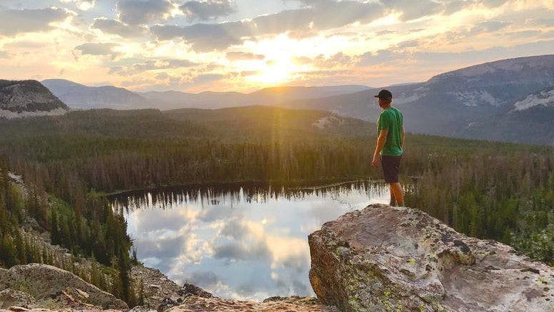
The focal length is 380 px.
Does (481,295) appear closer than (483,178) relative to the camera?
Yes

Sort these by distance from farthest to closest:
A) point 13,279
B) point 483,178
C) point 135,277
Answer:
point 483,178 → point 135,277 → point 13,279

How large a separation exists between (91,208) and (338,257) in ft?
150

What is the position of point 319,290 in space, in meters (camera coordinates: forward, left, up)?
(8.77, -0.99, -3.13)

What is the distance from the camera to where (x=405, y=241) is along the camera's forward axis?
26.3 ft

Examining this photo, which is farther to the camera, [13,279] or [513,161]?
[513,161]

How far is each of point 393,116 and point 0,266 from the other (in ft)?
69.7

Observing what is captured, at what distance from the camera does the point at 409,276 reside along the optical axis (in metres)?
7.13

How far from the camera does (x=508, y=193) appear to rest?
48908 millimetres

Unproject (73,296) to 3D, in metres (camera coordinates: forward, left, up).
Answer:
(11.61, 6.27, -4.33)

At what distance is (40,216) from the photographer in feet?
111

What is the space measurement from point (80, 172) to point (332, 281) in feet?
244

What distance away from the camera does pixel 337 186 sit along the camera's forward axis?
2899 inches

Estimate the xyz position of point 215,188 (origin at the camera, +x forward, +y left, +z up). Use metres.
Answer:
(74.47, 12.21, -6.39)

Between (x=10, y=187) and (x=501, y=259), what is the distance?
39805 mm

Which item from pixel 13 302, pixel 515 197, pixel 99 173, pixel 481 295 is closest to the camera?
pixel 481 295

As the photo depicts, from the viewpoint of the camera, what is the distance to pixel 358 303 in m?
7.24

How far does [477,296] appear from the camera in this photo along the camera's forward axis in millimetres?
6804

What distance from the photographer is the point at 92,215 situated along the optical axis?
4497cm

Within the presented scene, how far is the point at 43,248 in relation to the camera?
2490 cm

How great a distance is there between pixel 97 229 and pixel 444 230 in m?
35.8

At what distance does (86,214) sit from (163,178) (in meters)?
32.8
